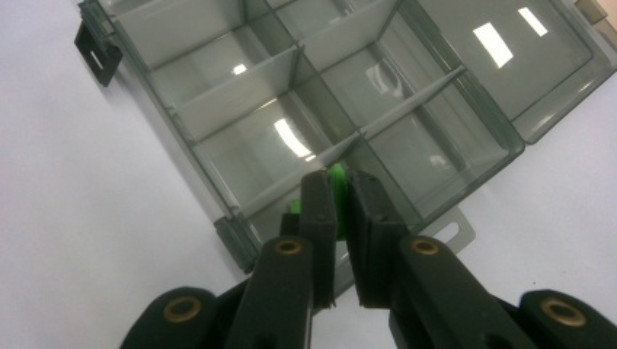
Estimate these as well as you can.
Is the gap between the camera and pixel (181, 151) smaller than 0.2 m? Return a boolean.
true
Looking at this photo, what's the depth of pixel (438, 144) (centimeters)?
18.2 cm
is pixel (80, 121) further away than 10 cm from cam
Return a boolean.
true
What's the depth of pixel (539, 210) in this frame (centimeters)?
18.3 cm
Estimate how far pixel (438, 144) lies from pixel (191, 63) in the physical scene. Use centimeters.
14.6 cm
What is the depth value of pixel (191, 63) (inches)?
6.8 in
